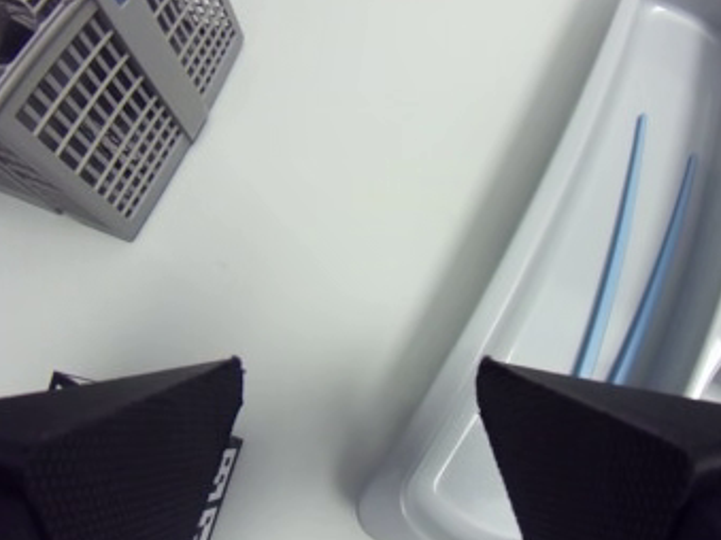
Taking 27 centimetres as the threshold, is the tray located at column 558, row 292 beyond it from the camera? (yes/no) no
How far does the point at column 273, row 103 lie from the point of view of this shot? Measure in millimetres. 251
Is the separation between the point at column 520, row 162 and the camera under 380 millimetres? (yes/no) yes
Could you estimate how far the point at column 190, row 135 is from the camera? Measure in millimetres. 237
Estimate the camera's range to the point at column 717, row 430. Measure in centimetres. 4.8
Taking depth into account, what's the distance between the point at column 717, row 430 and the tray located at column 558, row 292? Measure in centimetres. 15.3
